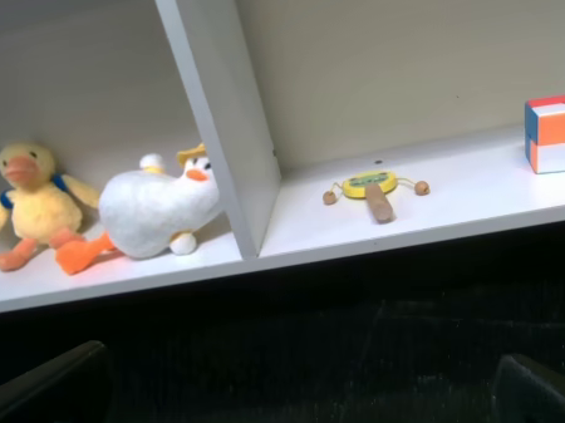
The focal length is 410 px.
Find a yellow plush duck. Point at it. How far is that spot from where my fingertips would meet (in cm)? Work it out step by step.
Where the fingertips would meet: pixel (309, 353), depth ≈ 9.9 cm
Yellow plush duck: pixel (38, 203), depth ≈ 41.8 cm
Ahead = object depth - fingertip depth = 41.8 - 9.9 = 31.9 cm
Right of the fingertips ≈ -27.6 cm
Down from the fingertips ≈ -5.5 cm
Distance = √(ahead² + right² + down²) = √(31.9² + (-27.6)² + (-5.5)²) = 42.5 cm
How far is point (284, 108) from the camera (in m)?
0.45
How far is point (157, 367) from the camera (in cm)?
37.5
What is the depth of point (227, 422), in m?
0.30
